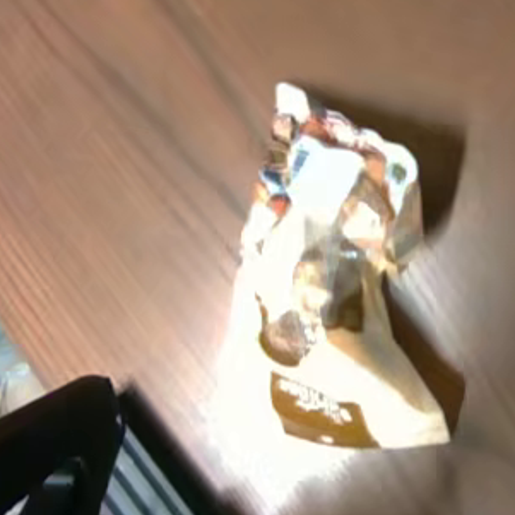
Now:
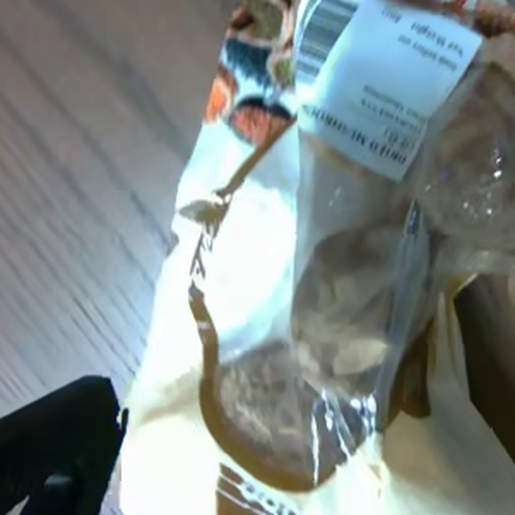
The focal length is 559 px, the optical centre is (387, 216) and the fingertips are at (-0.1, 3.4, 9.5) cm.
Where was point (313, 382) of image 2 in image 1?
[301, 316]
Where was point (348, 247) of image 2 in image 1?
[311, 251]
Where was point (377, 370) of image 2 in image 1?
[326, 306]
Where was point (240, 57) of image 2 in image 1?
[269, 177]
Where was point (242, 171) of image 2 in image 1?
[268, 224]
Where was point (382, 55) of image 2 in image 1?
[325, 169]
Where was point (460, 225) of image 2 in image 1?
[354, 239]
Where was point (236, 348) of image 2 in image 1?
[276, 315]
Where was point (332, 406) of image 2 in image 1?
[308, 324]
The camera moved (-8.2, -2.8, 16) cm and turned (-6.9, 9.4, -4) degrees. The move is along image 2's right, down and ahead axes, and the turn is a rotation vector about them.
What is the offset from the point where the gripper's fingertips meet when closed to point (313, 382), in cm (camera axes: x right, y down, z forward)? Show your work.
In image 1: (301, 316)
Lens distortion: small
With the camera's turn undone = (301, 316) rotated by (6.9, -9.4, 4) degrees = (201, 241)
Shift in y = 241 - 382 = -141 px
Pixels from centre = 241 - 216 = 25 px
Depth = (focal length × move down - pixels from centre × move ahead) / shift = (559 × (-2.8) - 25 × 16) / (-141) = (-1565.2 - 400) / (-141) = -1965.2 / (-141) = 13.9 cm
Right of the camera = (x - centre x) × depth / focal length = (313 - 387) × 13.9 / 559 = -1.8 cm
Down from the camera = (y - centre y) × depth / focal length = (382 - 216) × 13.9 / 559 = 4.1 cm
From the fingertips = (right, down, depth) - fingertips = (-1.8, 4.1, 13.9) - (-0.1, 3.4, 9.5) = (-1.7, 0.7, 4.4) cm
If I closed now, would that point be between the fingertips? no
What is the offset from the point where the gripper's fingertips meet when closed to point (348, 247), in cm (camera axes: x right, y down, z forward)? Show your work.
In image 1: (311, 251)
Lens distortion: small
With the camera's turn undone = (311, 251) rotated by (6.9, -9.4, 4) degrees = (215, 175)
Shift in x = 215 - 348 = -133 px
Pixels from centre = 215 - 387 = -172 px
Depth = (focal length × move right - pixels from centre × move ahead) / shift = (559 × (-8.2) - (-172) × 16) / (-133) = (-4583.8 - (-2752)) / (-133) = -1831.8 / (-133) = 13.8 cm
Right of the camera = (x - centre x) × depth / focal length = (348 - 387) × 13.8 / 559 = -1.0 cm
Down from the camera = (y - centre y) × depth / focal length = (247 - 216) × 13.8 / 559 = 0.8 cm
From the fingertips = (right, down, depth) - fingertips = (-1.0, 0.8, 13.8) - (-0.1, 3.4, 9.5) = (-0.9, -2.6, 4.3) cm
If I closed now, would that point be between the fingertips? no
